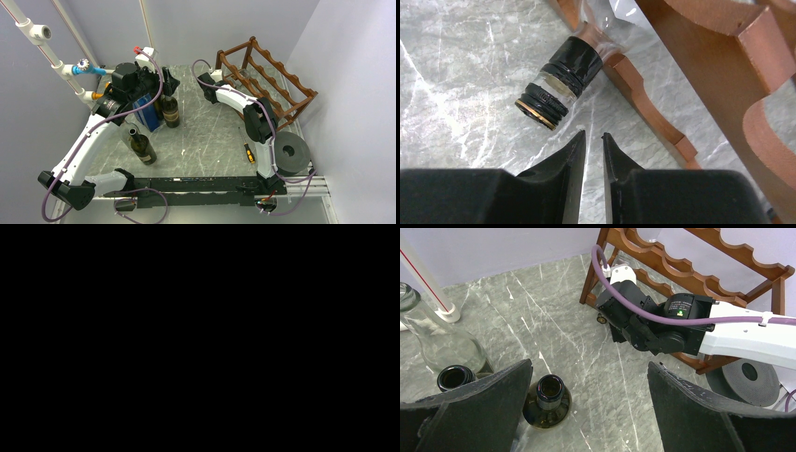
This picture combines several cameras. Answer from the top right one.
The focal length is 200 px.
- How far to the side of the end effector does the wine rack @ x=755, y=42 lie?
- With respect to the gripper tips, the lateral displacement of the wine rack @ x=755, y=42 is 2 in to the right.
